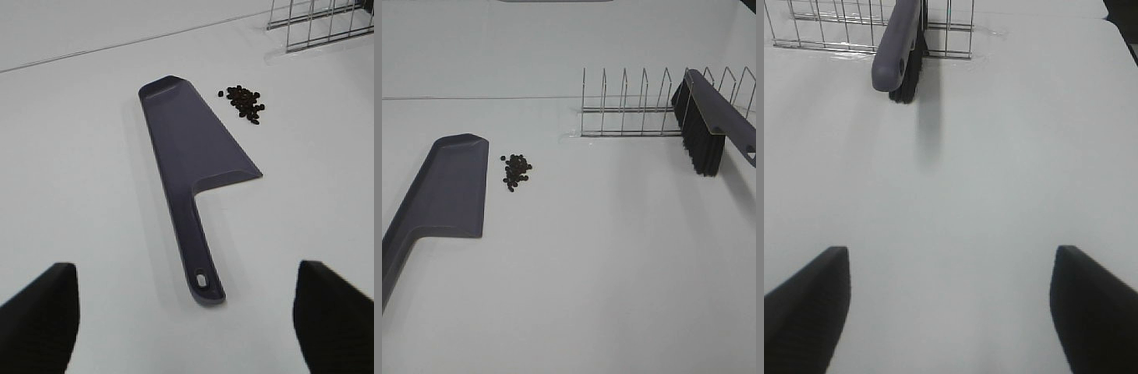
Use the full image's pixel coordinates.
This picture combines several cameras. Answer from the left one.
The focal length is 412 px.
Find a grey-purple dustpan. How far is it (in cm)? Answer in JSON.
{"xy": [191, 154], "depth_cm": 51.3}
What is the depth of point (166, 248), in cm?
43.2
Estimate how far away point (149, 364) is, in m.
0.356
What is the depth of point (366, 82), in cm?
58.6
